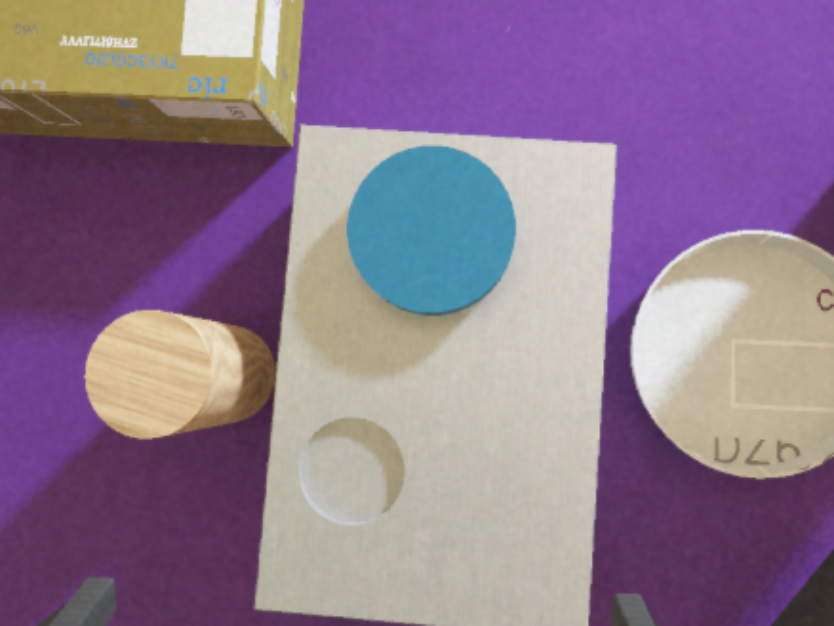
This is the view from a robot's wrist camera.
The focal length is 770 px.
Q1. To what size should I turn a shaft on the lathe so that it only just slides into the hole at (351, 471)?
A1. 2.8 centimetres

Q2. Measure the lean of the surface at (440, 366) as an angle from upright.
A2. 90 degrees

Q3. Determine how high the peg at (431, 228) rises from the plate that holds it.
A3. 1.1 centimetres

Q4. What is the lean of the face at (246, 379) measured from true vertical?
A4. 0 degrees

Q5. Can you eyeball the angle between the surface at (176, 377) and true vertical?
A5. 90 degrees

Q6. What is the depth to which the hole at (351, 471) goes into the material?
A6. 0.3 centimetres

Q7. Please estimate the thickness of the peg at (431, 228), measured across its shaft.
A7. 4.3 centimetres

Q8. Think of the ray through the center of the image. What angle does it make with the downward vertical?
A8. 6 degrees

